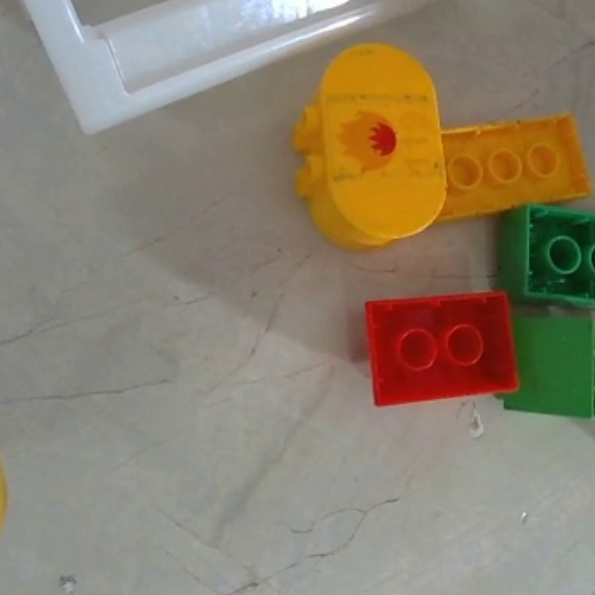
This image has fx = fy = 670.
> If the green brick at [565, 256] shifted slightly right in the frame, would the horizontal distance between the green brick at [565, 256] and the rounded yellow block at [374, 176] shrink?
No
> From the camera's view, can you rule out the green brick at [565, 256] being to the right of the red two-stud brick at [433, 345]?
No
